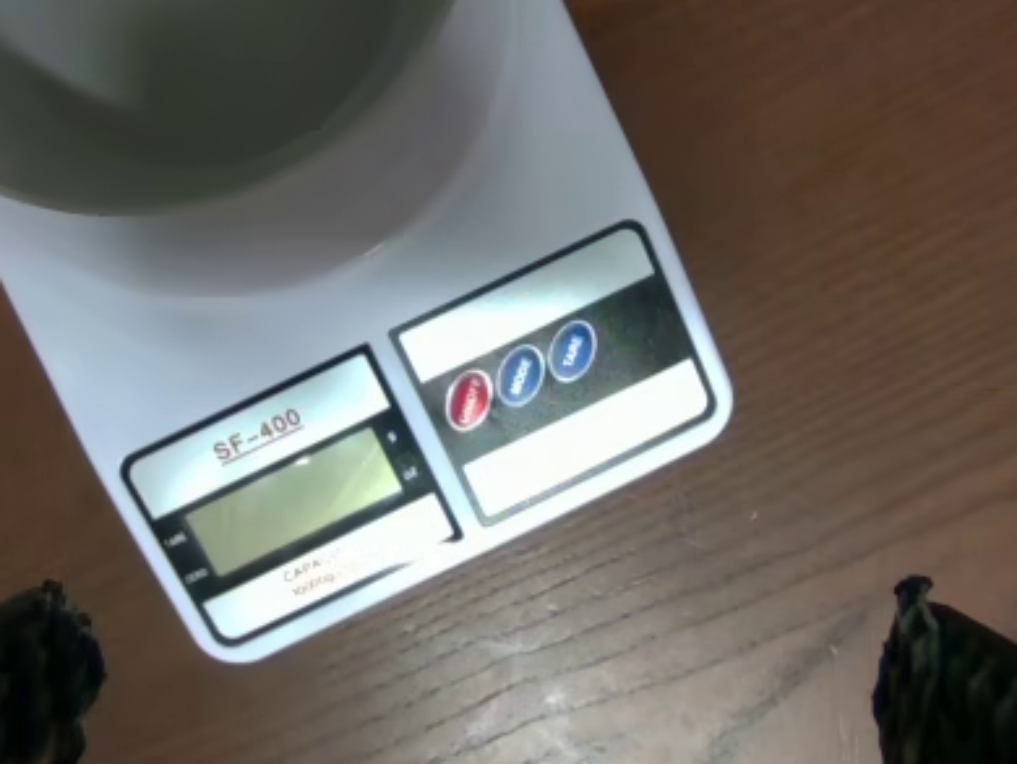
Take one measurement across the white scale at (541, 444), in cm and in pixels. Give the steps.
Real size ≈ 14.9 cm
Opposite edges: (77, 427), (628, 147)
Size in pixels = √((628 − 77)² + (427 − 147)²) = 618 px
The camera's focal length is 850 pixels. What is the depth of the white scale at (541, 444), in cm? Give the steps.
Distance from the camera = focal length × real size ÷ size in pixels = 850 × 14.9 ÷ 618 = 20.5 cm
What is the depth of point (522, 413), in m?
0.213
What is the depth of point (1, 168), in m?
0.146
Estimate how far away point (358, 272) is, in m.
0.204
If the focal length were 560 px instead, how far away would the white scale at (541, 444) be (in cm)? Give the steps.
Distance from the camera = focal length × real size ÷ size in pixels = 560 × 14.9 ÷ 618 = 13.5 cm
